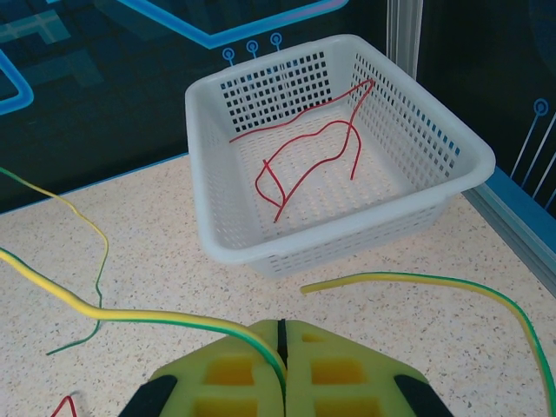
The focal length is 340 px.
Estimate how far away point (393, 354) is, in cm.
29.6
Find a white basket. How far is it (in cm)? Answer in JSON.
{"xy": [421, 156], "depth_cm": 37.1}
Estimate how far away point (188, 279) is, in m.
0.397
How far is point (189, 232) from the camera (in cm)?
44.6
